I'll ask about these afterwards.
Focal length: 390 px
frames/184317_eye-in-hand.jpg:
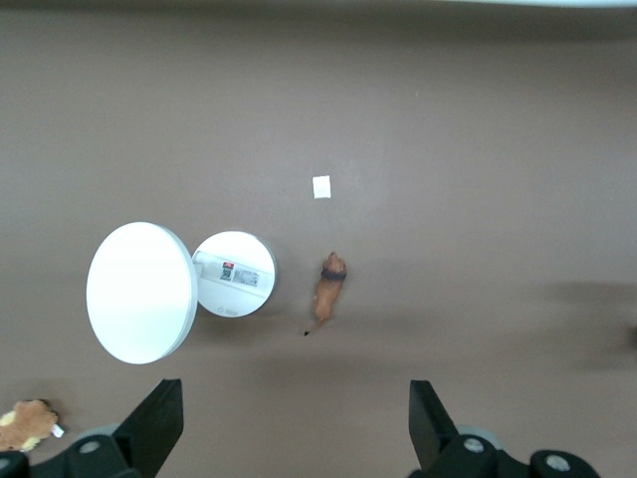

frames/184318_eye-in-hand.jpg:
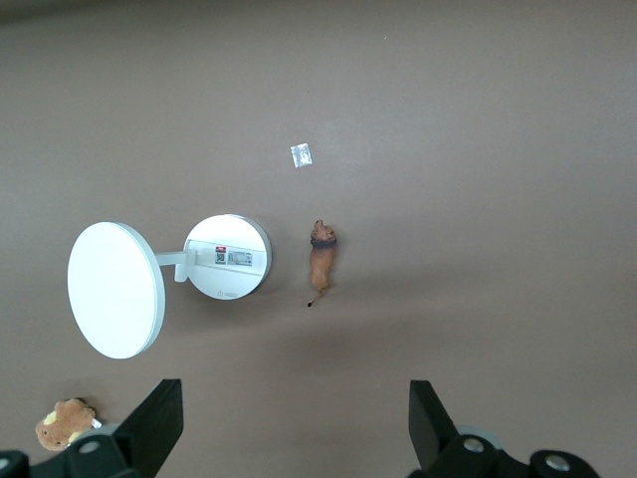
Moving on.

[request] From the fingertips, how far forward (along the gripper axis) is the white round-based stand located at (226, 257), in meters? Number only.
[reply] 0.376
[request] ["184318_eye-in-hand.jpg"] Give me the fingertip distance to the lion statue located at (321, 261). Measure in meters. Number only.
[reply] 0.340
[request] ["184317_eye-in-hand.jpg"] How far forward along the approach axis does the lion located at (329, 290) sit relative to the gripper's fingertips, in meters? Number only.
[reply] 0.343
